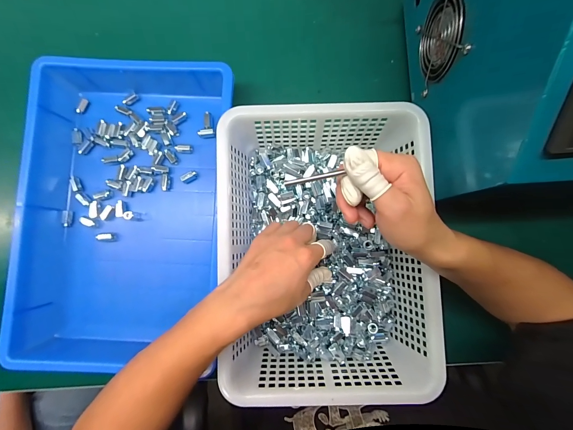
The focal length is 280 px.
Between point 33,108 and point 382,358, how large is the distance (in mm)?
521

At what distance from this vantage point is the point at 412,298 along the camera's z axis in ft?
1.053

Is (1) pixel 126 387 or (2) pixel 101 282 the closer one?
(1) pixel 126 387

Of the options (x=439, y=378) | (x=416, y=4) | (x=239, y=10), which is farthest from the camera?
(x=239, y=10)

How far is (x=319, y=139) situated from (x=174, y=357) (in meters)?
0.288

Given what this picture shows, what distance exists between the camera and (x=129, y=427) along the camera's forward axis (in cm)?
24.1

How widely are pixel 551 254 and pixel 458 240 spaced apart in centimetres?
33.0

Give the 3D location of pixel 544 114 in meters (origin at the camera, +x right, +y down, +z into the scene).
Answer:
(0.178, -0.069, 0.192)

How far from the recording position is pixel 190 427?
49.8 centimetres

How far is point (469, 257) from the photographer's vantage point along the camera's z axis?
24.5 centimetres

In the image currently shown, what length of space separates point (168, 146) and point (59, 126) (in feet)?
0.459

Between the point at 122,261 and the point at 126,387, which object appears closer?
the point at 126,387

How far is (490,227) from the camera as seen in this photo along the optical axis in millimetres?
422

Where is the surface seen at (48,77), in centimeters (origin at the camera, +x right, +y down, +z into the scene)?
(-29.8, -17.2, 35.0)

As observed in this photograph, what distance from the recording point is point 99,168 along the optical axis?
392 millimetres

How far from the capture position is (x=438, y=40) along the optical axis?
304 mm

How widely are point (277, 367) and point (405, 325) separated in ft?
0.528

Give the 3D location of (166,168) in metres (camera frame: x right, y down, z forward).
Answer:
(-0.163, -0.063, 0.380)

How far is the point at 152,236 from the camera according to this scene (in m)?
0.383

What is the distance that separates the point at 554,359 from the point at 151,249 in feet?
1.525

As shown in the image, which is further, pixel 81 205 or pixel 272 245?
pixel 81 205

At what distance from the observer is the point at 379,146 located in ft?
1.200

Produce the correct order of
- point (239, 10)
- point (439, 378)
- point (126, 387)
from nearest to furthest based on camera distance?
1. point (126, 387)
2. point (439, 378)
3. point (239, 10)
